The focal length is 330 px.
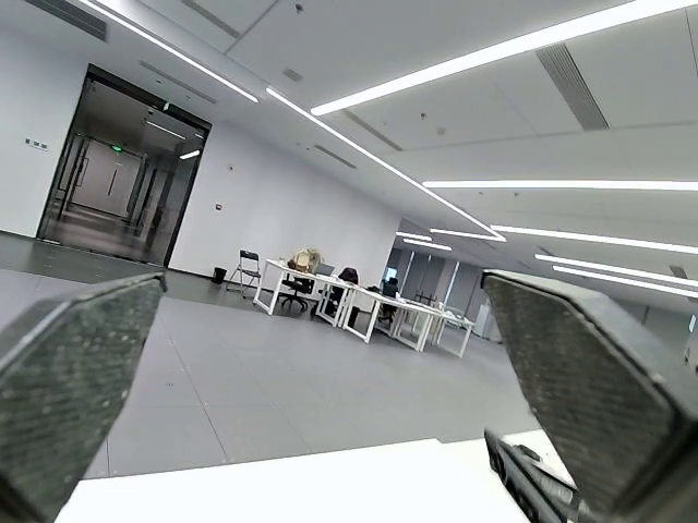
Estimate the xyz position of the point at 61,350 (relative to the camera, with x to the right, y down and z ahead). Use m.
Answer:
(-0.049, 0.014, 0.058)

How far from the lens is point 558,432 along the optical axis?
2.64 inches

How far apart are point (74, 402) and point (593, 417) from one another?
0.09 metres

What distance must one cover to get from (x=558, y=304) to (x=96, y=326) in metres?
0.09

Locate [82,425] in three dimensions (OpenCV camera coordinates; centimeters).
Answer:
(-5.0, 3.0, 6.4)

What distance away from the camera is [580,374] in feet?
0.20

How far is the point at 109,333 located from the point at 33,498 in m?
0.03

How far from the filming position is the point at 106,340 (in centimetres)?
7.1

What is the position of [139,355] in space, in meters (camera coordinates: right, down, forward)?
(-0.053, 0.022, 0.087)

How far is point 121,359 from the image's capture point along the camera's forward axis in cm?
7.7

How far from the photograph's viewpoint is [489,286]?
9.3cm

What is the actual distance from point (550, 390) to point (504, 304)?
2.3 cm

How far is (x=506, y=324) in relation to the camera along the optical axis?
85 millimetres

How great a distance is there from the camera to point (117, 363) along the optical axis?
76mm

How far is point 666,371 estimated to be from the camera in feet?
0.16

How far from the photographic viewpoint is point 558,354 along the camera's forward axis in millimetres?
65

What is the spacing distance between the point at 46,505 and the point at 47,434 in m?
0.01

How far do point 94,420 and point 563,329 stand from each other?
3.74 inches
